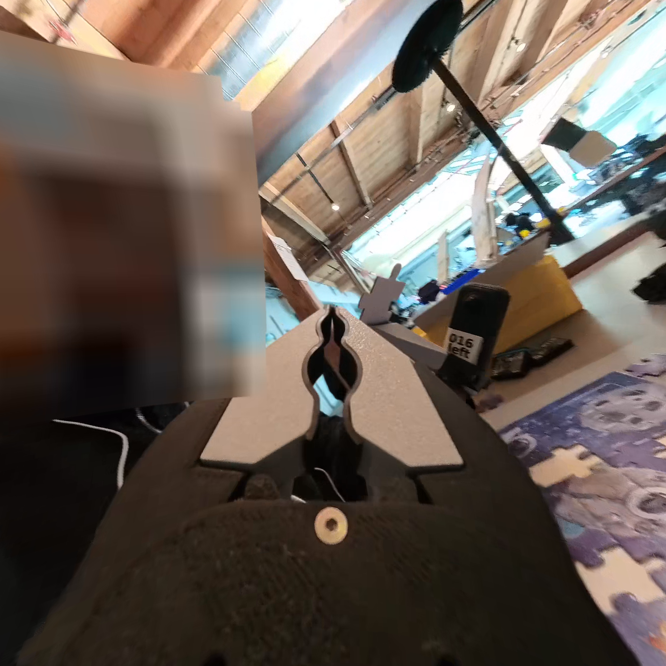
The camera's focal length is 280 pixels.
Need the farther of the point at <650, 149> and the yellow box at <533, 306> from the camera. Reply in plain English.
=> Out of the point at <650, 149> and the yellow box at <533, 306>, the one further from the camera is the point at <650, 149>.
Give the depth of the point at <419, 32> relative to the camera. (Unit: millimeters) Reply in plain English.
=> Measured from the camera, the point at <419, 32> is 1321 millimeters away.
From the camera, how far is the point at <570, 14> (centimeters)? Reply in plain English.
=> The distance from the camera to the point at <570, 14> is 421.8 centimeters.
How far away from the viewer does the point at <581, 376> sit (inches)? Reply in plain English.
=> From where the picture was taken, the point at <581, 376> is about 11.5 inches away.
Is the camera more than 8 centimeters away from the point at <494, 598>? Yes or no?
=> no
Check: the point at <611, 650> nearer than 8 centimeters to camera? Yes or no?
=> yes
